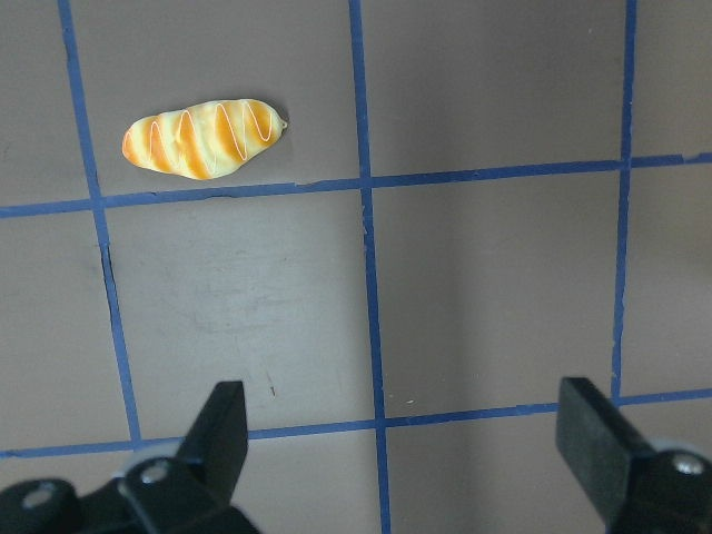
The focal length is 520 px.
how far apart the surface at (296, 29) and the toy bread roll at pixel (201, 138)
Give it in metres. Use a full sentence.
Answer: Measured point to point, the surface at (296, 29) and the toy bread roll at pixel (201, 138) are 0.123 m apart.
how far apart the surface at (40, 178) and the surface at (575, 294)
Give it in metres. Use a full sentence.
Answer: Measured point to point, the surface at (40, 178) and the surface at (575, 294) are 0.501 m apart.
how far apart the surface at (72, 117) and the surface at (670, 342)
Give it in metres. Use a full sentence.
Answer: Measured point to point, the surface at (72, 117) and the surface at (670, 342) are 0.597 m apart.
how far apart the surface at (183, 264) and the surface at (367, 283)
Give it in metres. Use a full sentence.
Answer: Measured point to point, the surface at (183, 264) and the surface at (367, 283) are 0.171 m apart.
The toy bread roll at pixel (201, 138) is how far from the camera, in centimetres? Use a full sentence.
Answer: Seen from the camera, the toy bread roll at pixel (201, 138) lies at a depth of 42.1 cm.
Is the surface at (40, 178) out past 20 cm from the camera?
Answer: yes
